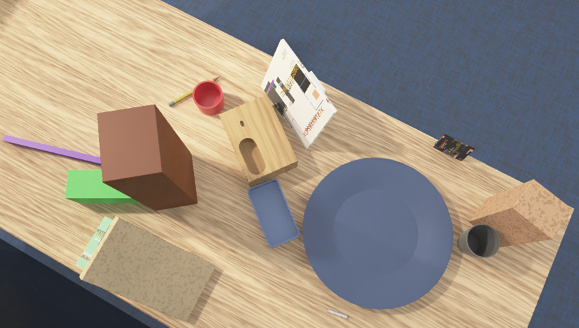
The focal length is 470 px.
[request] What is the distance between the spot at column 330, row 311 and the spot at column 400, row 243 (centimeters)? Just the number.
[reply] 16.5
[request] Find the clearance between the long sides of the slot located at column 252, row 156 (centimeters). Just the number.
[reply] 3.0
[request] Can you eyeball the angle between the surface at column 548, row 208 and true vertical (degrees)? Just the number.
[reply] 90
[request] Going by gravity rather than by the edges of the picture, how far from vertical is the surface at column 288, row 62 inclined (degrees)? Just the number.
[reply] 20
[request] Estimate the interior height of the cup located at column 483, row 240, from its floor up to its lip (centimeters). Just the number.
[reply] 6.1
